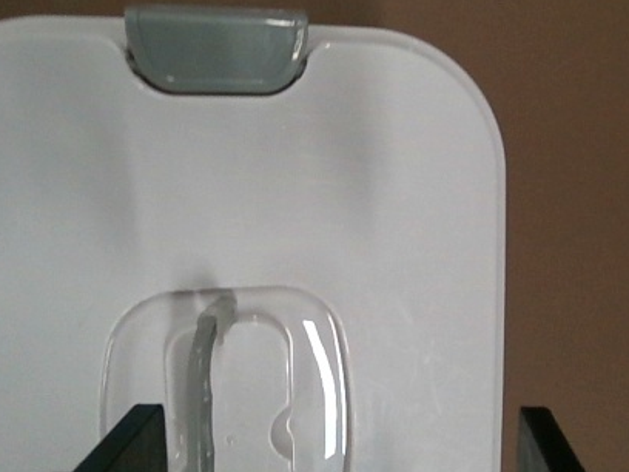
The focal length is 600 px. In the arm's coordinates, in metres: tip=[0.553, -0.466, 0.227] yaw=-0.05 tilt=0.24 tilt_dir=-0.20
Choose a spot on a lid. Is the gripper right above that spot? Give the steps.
Lid: at (74, 207)
Going straight down, the gripper lands at: (307, 343)
Gap right in the image ≈ -0.083 m
Gap up in the image ≈ 0.059 m
Image right, in the arm's axes = (cos(yaw), sin(yaw)) = (cos(-0.05), sin(-0.05)) = (0.999, -0.050)
Image up, in the arm's axes = (-sin(yaw), cos(yaw)) = (0.050, 0.999)
Move = gap right · image right + gap up · image up = -0.083 · (0.999, -0.050) + 0.059 · (0.050, 0.999) = (-0.080, 0.063) m
Target = tip + move = (0.553, -0.466) + (-0.080, 0.063) = (0.473, -0.403) m
Length of the move = √((-0.080)² + 0.063²) = 0.102 m
Lined up (within 0.02 m)? 0.102 ≥ 0.02, so no
